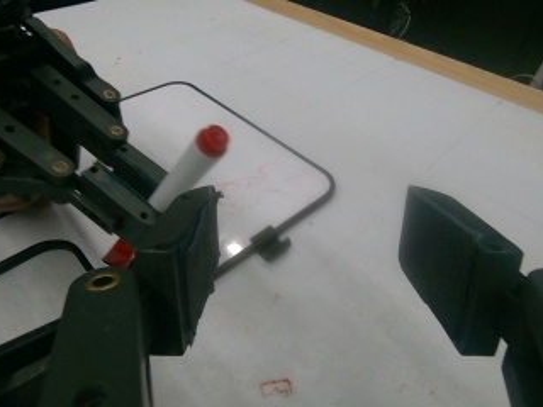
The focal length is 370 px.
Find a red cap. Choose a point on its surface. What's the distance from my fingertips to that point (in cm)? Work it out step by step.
Where the fingertips would meet: at (310, 224), depth ≈ 11.2 cm
Red cap: at (212, 138), depth ≈ 12.5 cm
Ahead = object depth - fingertip depth = 12.5 - 11.2 = 1.3 cm
Right of the fingertips ≈ -3.2 cm
Down from the fingertips ≈ -2.9 cm
Straight-line distance = √(ahead² + right² + down²) = √(1.3² + (-3.2)² + (-2.9)²) = 4.5 cm
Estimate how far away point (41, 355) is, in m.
0.063
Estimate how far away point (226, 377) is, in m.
0.167
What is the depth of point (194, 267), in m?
0.078
